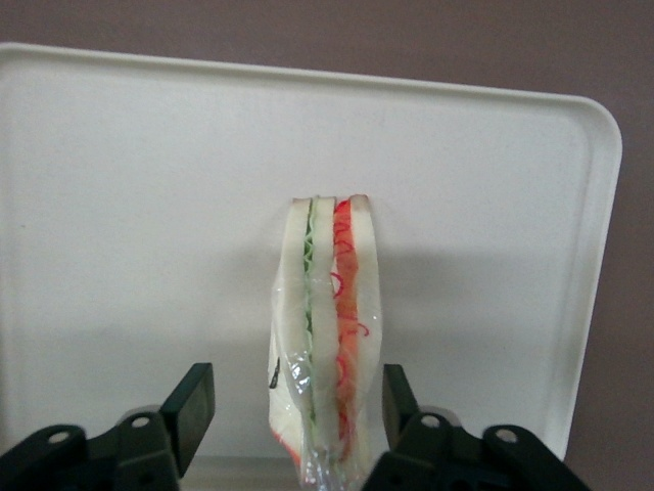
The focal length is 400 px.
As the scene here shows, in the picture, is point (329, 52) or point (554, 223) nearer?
point (329, 52)

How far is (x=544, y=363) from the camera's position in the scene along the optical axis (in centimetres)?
27.2

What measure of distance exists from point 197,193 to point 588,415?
0.308 metres

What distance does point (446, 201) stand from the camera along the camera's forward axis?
24.7 centimetres

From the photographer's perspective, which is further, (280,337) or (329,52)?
(329,52)

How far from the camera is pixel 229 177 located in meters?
0.235

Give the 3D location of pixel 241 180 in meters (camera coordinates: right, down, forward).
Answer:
(-0.052, -0.042, 0.236)

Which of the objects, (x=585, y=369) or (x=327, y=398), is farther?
(x=585, y=369)

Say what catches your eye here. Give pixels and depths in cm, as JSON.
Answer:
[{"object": "sandwich", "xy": [324, 354], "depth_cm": 18.5}]

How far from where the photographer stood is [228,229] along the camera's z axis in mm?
240

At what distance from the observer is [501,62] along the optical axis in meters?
0.237

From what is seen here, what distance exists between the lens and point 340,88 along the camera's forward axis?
232 millimetres

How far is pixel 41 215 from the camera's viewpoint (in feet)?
0.753

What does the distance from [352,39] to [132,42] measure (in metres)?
0.123

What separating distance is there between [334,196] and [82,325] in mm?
174

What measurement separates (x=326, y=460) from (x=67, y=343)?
179mm

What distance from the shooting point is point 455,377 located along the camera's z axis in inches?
10.56

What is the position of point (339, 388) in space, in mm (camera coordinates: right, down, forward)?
(5, 63, 182)
